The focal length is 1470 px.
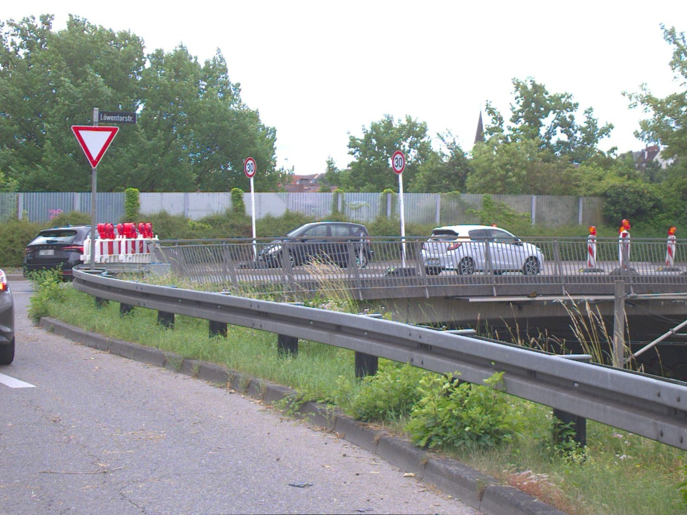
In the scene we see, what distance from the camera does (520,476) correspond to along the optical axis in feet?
27.2

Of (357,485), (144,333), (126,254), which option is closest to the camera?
(357,485)

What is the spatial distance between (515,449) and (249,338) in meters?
7.78

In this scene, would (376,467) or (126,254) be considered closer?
(376,467)

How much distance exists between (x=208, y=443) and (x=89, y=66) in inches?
2709

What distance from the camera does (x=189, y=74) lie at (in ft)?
256

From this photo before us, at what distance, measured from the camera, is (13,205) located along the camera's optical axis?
165 ft

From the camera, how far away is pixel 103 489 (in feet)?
28.5

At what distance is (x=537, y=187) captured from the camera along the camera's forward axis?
60429 mm

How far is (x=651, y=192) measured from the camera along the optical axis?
57608 millimetres

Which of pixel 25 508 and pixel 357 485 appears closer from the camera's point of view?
pixel 25 508

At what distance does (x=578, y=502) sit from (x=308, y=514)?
147 centimetres

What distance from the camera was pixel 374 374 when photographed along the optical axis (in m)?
12.8

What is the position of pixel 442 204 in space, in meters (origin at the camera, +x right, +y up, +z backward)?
(3.84, 2.02, -57.02)

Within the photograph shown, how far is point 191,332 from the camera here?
55.0 ft

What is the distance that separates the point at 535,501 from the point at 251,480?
6.67 feet

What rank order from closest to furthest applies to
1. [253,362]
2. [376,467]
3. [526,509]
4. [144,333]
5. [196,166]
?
[526,509]
[376,467]
[253,362]
[144,333]
[196,166]

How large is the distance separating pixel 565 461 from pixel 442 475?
2.50 ft

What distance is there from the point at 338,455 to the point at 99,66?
219 ft

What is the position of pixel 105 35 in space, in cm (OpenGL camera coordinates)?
(-1246, 1156, -7697)

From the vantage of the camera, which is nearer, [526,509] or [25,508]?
[526,509]

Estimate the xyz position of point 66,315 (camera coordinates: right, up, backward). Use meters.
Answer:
(-4.02, -0.83, -21.29)

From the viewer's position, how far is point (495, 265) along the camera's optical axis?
41460 mm
